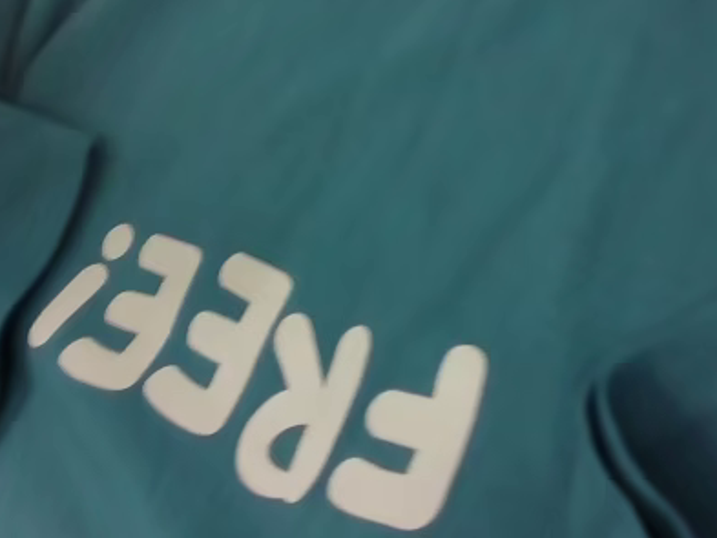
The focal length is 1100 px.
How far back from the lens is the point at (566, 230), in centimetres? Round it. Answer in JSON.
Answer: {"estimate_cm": 27}
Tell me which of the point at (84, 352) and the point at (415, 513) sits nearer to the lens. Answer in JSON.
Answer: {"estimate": "point at (415, 513)"}
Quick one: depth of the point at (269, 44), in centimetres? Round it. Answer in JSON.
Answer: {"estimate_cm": 37}
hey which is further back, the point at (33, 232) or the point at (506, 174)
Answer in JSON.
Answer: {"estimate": "point at (33, 232)"}
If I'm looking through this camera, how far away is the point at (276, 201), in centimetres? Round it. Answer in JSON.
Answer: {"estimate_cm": 34}
